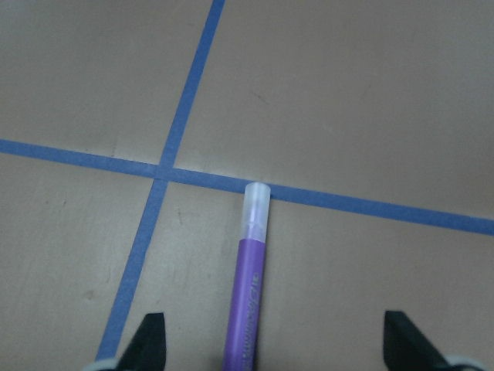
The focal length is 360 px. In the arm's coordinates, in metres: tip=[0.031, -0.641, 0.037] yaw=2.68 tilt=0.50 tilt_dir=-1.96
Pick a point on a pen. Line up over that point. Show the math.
Pen: at (251, 294)
Spot straight below the gripper: (274, 319)
Gap right in the picture ≈ -0.013 m
Gap up in the picture ≈ 0.013 m
Picture right, in the arm's axes = (cos(yaw), sin(yaw)) = (cos(2.68), sin(2.68)) = (-0.895, 0.445)
Picture up, in the arm's axes = (-sin(yaw), cos(yaw)) = (-0.445, -0.895)
Move = gap right × picture right + gap up × picture up = -0.013 × (-0.895, 0.445) + 0.013 × (-0.445, -0.895) = (0.006, -0.017) m
Target = tip + move = (0.031, -0.641) + (0.006, -0.017) = (0.037, -0.658) m
Distance to move = √(0.006² + (-0.017)²) = 0.018 m
Lined up before moving (within 0.02 m)? 0.018 < 0.02, so yes
